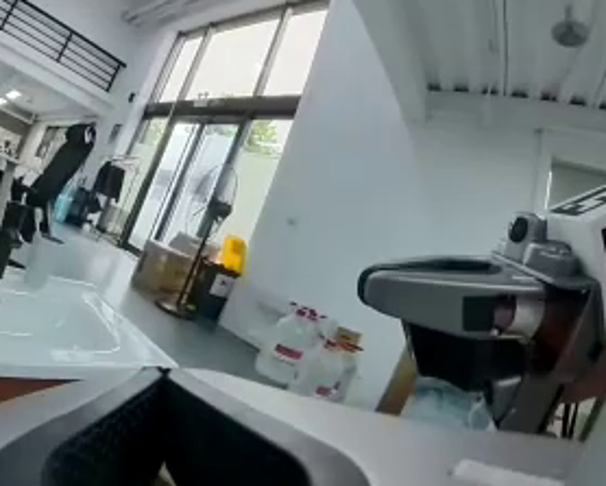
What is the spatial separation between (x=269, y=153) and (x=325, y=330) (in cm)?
212.9

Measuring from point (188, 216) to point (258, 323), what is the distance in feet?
5.75

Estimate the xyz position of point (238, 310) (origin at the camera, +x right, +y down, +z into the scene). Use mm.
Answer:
(-561, 627, 3025)

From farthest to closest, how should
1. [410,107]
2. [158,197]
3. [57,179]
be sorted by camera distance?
[158,197], [410,107], [57,179]

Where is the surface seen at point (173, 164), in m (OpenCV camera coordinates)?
(-1.716, -1.091, 4.214)

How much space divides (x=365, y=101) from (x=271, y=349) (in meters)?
2.34

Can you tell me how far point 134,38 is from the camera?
4.77 metres

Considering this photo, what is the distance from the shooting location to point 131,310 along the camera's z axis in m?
2.11

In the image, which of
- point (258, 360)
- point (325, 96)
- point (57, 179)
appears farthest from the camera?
point (325, 96)

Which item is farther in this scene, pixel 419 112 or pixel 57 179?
pixel 419 112

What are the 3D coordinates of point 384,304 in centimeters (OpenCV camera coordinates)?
(5.0, 3.6, 21.2)

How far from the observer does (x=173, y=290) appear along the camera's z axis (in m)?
2.94

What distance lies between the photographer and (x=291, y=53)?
12.934ft

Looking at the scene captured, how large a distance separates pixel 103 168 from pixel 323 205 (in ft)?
10.87

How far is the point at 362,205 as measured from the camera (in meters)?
2.95

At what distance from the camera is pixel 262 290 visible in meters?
3.00

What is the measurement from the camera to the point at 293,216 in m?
3.16

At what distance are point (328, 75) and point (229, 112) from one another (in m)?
1.36

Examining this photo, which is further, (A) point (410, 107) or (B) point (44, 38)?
(B) point (44, 38)

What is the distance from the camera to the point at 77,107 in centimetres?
436.1

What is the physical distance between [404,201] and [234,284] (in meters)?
1.65

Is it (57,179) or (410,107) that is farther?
(410,107)

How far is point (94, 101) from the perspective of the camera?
14.319 feet
